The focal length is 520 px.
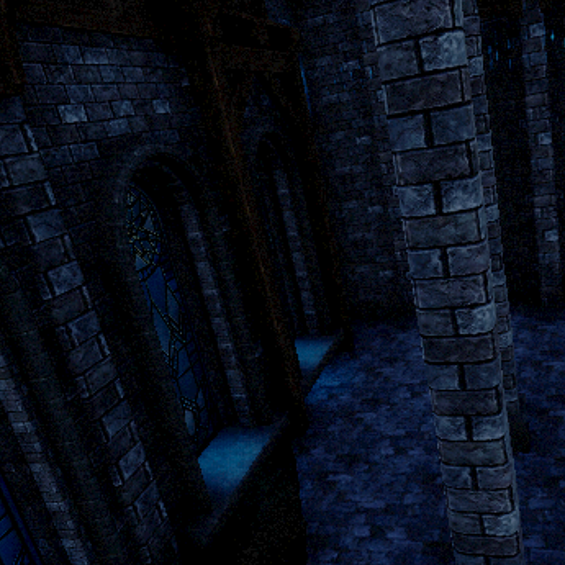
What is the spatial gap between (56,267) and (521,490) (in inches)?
222

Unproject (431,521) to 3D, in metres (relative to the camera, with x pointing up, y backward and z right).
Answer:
(-2.80, -5.99, 1.77)

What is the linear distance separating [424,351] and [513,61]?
8.37 metres

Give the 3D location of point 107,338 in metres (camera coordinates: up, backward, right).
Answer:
(-0.54, -5.46, -1.67)

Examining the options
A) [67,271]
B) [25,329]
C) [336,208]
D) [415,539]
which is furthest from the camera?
[336,208]

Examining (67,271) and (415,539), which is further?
(415,539)

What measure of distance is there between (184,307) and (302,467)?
9.34ft

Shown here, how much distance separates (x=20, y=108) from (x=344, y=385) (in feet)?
22.2

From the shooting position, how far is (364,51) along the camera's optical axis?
10.2 metres

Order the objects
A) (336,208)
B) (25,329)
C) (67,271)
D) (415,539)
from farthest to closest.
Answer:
1. (336,208)
2. (415,539)
3. (67,271)
4. (25,329)

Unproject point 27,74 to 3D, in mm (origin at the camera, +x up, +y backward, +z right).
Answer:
(1807, -4893, -2165)

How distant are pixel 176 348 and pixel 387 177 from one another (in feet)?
20.0

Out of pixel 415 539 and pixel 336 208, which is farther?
pixel 336 208

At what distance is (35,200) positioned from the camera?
4.78 meters

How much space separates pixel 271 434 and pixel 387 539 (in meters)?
2.23

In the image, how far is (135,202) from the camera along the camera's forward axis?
659cm

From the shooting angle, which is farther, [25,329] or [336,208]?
[336,208]

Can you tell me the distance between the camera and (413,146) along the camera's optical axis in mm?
3029

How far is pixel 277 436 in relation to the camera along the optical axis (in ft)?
25.1

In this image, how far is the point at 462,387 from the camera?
135 inches

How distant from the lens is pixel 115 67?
5882 mm

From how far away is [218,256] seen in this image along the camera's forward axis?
7.05m

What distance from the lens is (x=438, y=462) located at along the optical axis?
272 inches
